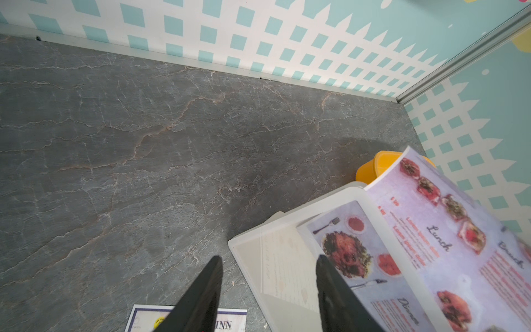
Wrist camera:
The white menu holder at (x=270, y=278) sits 0.161 metres from the gripper's fingertips.
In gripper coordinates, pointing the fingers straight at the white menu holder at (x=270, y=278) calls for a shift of 0.003 metres to the right and 0.138 metres down.
